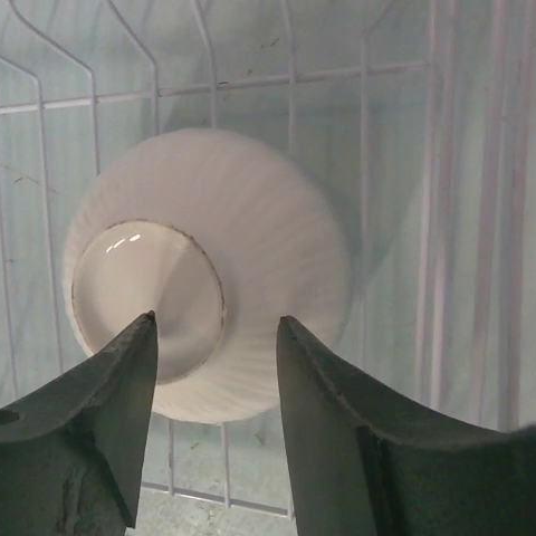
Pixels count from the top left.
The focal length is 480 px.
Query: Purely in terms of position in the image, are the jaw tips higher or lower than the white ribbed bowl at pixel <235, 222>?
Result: lower
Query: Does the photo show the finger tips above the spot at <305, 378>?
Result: yes
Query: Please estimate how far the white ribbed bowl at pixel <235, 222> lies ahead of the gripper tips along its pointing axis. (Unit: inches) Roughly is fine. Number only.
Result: 1
